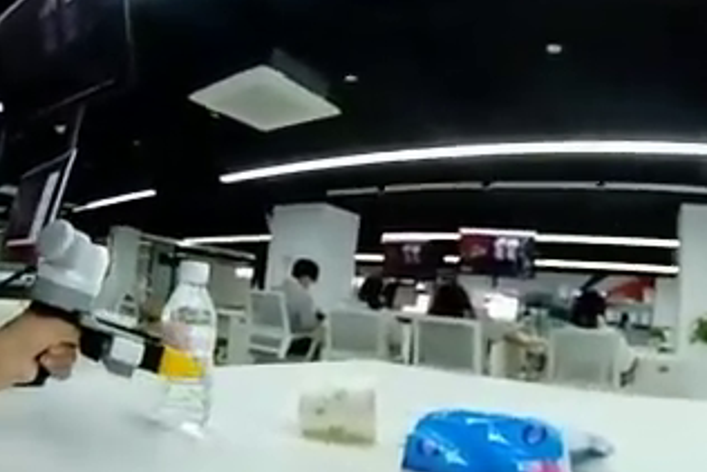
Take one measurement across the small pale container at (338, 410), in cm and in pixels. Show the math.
True size ≈ 8.2 cm
Edge pixels: (298, 414), (374, 414)
Size in pixels = 374 - 298 = 76 px
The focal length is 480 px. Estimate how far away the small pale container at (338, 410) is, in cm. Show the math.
Distance from the camera = focal length × true size / size in pixels = 480 × 8.2 / 76 = 51.8 cm
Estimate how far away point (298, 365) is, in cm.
119.2
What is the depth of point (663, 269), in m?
4.345
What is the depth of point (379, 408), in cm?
74.3
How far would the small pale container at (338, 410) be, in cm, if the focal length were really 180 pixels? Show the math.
Distance from the camera = focal length × true size / size in pixels = 180 × 8.2 / 76 = 19.4 cm
